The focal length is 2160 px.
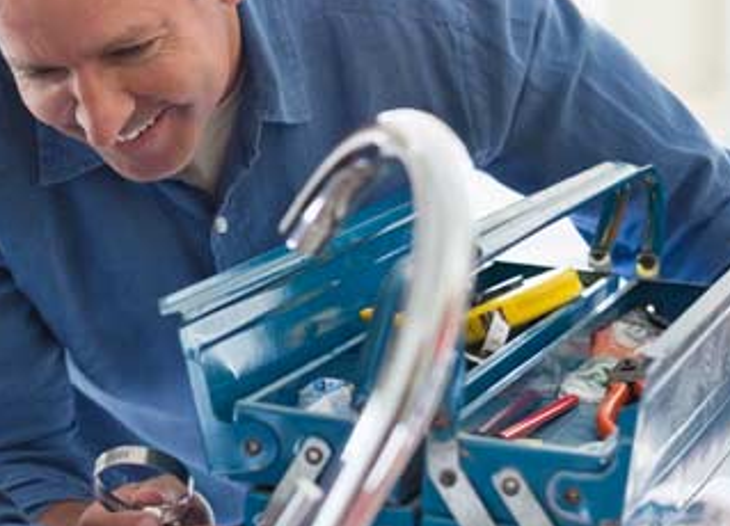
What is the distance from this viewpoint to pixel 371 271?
4.31ft

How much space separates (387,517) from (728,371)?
0.32 meters

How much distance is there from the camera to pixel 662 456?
3.94 ft

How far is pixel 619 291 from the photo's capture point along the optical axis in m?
1.50

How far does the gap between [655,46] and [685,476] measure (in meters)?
3.42

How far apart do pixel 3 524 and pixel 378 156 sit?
46 cm

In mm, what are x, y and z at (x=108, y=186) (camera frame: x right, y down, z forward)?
(-190, -57, 1591)

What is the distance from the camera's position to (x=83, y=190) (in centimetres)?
159

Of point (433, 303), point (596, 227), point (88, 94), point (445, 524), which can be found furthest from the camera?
point (596, 227)

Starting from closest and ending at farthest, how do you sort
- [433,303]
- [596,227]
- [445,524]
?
[433,303] → [445,524] → [596,227]

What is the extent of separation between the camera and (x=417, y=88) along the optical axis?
168 cm

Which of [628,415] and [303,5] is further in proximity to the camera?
[303,5]

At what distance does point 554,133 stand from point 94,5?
48 centimetres

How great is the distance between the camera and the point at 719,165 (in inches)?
67.3

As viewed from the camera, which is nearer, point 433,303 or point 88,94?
point 433,303

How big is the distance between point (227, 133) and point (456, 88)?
0.19 meters

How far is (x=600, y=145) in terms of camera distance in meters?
1.73

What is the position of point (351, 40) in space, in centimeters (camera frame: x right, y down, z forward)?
(-1, -17, 167)

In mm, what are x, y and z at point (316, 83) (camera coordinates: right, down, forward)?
(-37, -137, 1652)

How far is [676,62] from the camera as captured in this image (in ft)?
15.3

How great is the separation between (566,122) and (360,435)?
2.78 feet

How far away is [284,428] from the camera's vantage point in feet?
3.83

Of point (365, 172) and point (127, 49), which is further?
point (127, 49)
